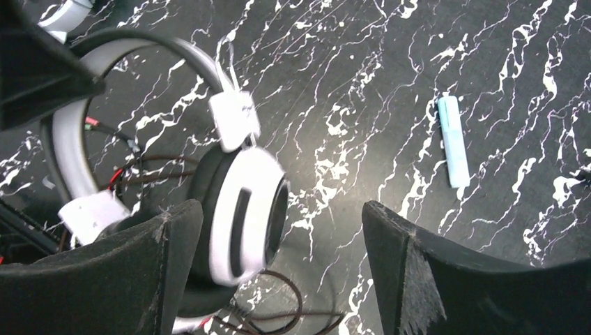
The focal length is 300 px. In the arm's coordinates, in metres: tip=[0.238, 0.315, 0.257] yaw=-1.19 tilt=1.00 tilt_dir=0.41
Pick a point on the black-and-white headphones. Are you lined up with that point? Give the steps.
Black-and-white headphones: at (239, 188)
Going straight down, the gripper lands at: (295, 208)
Gap right in the picture ~ -0.027 m
Gap up in the picture ~ 0.011 m
Picture right, in the arm's axes = (cos(yaw), sin(yaw)) = (cos(-1.19), sin(-1.19)) = (0.372, -0.928)
Picture up, in the arm's axes = (-sin(yaw), cos(yaw)) = (0.928, 0.372)
Move = gap right * picture right + gap up * picture up = -0.027 * (0.372, -0.928) + 0.011 * (0.928, 0.372) = (0.000, 0.029) m
New position = tip + move = (0.238, 0.315) + (0.000, 0.029) = (0.238, 0.344) m
Length of the move = sqrt(0.000**2 + 0.029**2) = 0.029 m
Lined up (within 0.02 m)? 0.029 >= 0.02, so no
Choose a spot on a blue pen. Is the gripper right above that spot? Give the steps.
Blue pen: at (448, 107)
Going straight down, the gripper lands at: (295, 208)
Gap right in the picture ~ 0.196 m
Gap up in the picture ~ 0.126 m
Picture right, in the arm's axes = (cos(yaw), sin(yaw)) = (cos(-1.19), sin(-1.19)) = (0.372, -0.928)
Picture up, in the arm's axes = (-sin(yaw), cos(yaw)) = (0.928, 0.372)
Move = gap right * picture right + gap up * picture up = 0.196 * (0.372, -0.928) + 0.126 * (0.928, 0.372) = (0.190, -0.135) m
New position = tip + move = (0.238, 0.315) + (0.190, -0.135) = (0.428, 0.180) m
Length of the move = sqrt(0.190**2 + (-0.135)**2) = 0.233 m
Lined up (within 0.02 m)? 0.233 >= 0.02, so no
